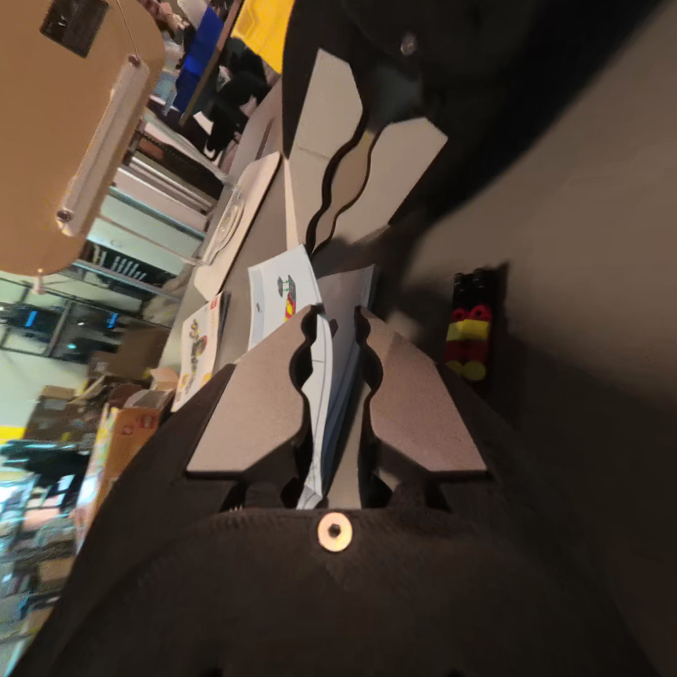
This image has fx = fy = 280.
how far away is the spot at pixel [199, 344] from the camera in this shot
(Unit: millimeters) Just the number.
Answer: 360
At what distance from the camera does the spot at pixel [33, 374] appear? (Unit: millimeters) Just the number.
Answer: 4643
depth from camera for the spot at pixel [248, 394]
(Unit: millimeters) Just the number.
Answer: 83
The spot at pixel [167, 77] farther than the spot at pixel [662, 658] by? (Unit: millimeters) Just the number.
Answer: 1827
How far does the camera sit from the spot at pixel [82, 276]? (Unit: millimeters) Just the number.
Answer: 4928
